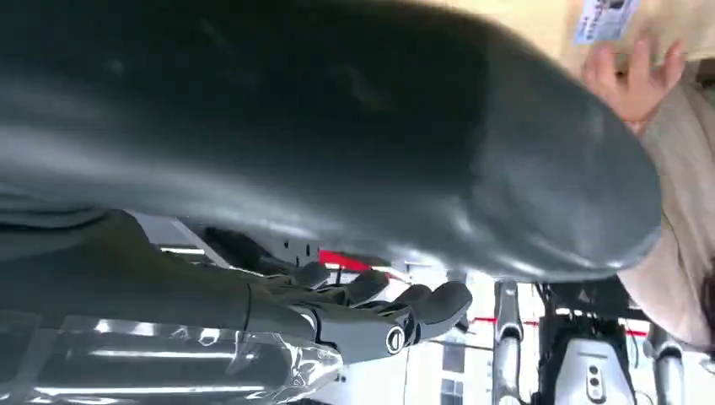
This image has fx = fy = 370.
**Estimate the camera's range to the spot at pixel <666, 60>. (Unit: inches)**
18 inches.

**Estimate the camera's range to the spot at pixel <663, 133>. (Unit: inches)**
25 inches.

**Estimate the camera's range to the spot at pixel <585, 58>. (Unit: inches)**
19 inches.

